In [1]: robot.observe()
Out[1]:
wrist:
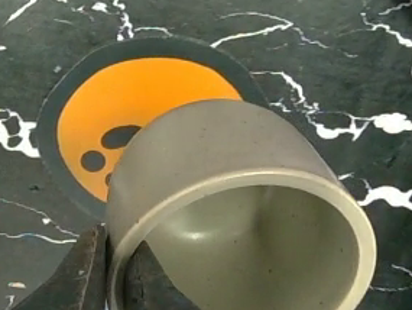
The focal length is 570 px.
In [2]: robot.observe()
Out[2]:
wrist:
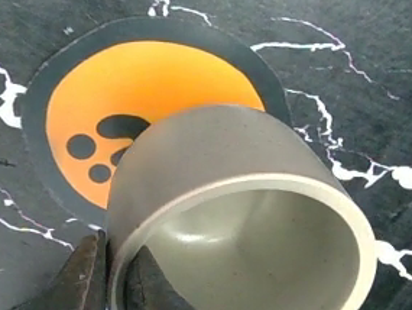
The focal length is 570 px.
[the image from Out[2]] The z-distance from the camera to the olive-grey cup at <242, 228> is 18.8 cm.
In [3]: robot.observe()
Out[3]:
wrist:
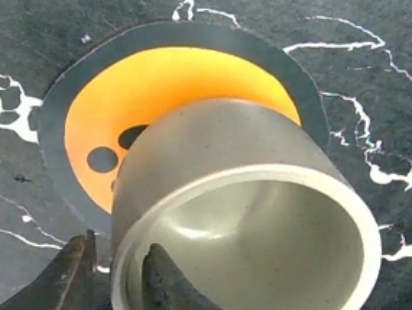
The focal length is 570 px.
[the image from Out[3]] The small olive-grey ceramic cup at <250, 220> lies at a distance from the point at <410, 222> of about 6.6 cm.
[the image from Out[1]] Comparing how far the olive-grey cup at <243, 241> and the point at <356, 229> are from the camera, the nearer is the point at <356, 229>.
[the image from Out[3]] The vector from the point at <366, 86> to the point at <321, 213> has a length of 4.8 cm.
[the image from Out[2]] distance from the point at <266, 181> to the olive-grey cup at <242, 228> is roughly 6.6 cm
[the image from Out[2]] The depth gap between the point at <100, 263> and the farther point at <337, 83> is 7.6 cm.
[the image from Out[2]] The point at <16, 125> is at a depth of 18.2 cm.
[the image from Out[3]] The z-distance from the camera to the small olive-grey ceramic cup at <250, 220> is 18.5 cm.
